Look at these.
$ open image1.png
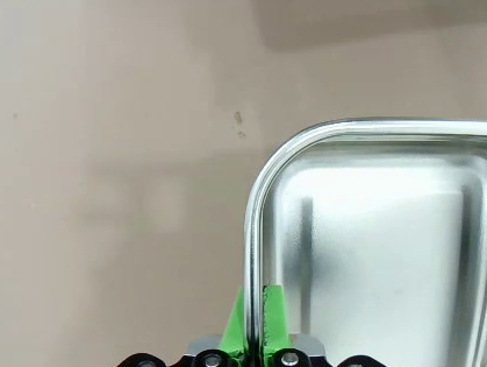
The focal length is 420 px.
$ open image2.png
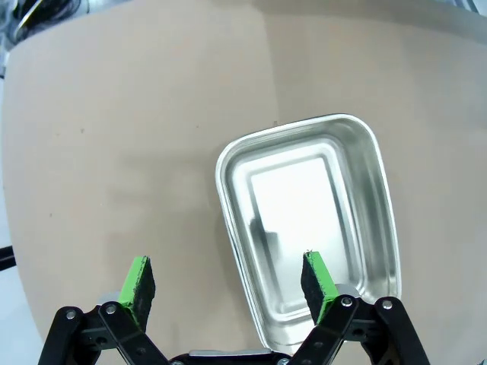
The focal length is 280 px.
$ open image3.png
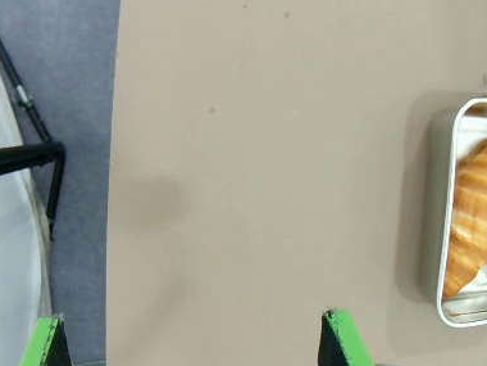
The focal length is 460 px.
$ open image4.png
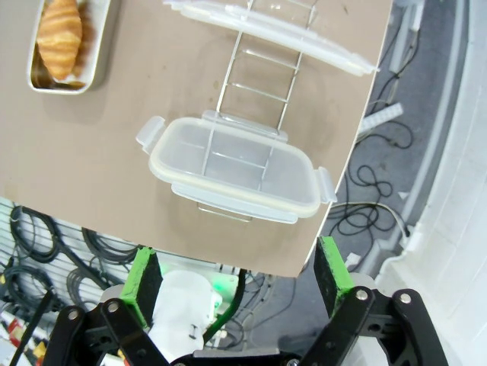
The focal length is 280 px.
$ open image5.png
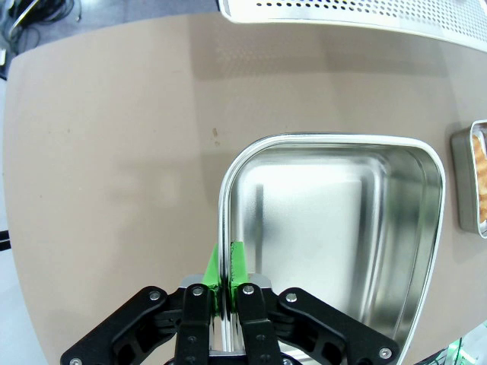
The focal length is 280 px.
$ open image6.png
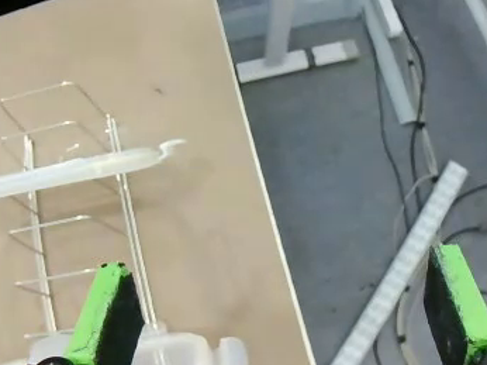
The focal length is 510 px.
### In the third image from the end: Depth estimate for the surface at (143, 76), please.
about 14.3 inches

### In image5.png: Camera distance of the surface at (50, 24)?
about 44.0 inches

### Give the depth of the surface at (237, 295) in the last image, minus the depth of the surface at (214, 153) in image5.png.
4.3 inches

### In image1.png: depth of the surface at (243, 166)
about 12.8 inches

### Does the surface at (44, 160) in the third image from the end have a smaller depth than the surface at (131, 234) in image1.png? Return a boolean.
false

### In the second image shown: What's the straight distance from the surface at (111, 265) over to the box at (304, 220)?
about 7.6 inches

